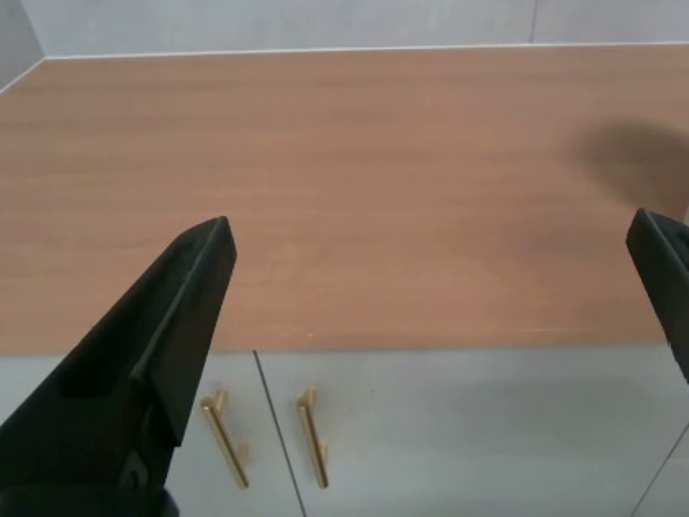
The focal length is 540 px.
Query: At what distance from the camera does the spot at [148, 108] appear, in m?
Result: About 0.748 metres.
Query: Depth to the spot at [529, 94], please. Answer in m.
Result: That's 0.718 metres.
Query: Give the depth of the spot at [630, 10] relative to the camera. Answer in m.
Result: Roughly 0.817 metres from the viewpoint.
